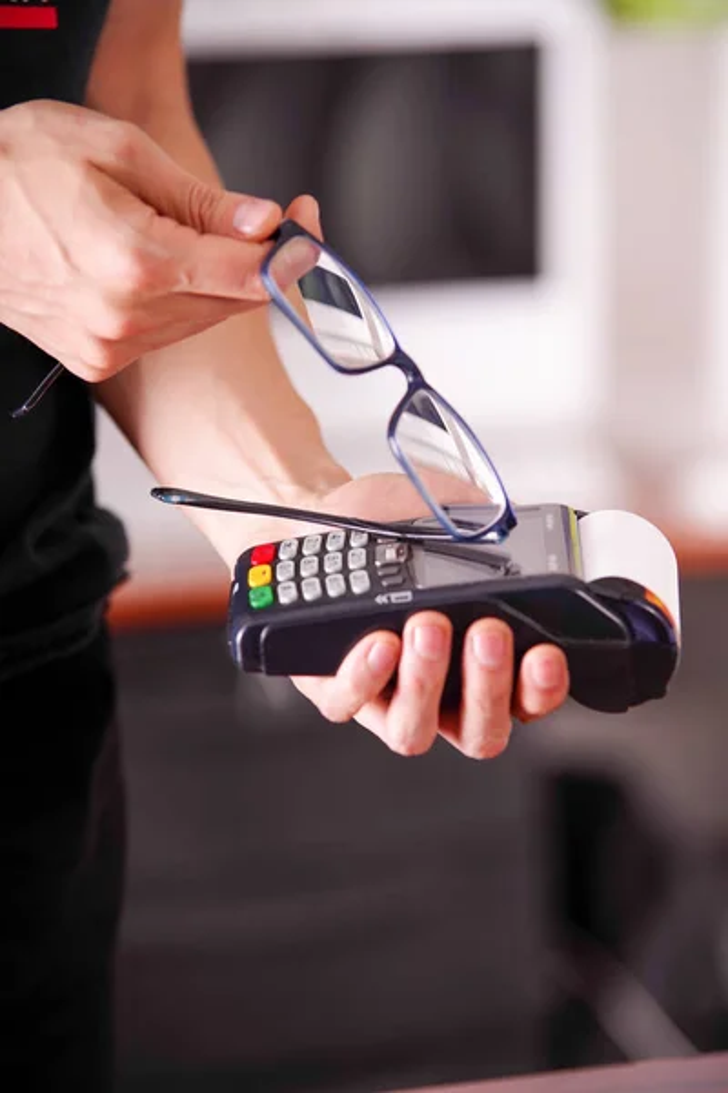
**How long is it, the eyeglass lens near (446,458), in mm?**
About 58 millimeters.

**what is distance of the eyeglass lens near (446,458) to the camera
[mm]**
About 907 millimeters.

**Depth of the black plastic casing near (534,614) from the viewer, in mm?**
About 857 millimeters.

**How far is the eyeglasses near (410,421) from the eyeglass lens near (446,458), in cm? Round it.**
About 3 centimeters.

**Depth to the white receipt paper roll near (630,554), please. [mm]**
About 872 millimeters.

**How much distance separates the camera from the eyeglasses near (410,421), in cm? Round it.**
About 89 centimeters.

